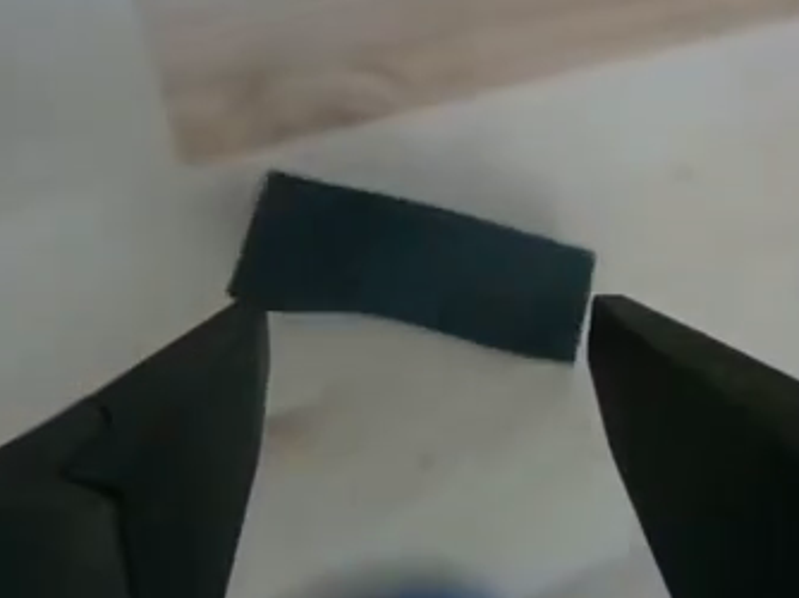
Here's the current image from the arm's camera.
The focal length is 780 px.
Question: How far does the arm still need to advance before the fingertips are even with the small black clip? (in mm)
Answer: 18 millimeters.

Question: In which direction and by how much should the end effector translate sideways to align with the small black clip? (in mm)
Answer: 3 millimeters left.

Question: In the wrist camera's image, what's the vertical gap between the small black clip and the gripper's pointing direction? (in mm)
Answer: 1 millimeter up.

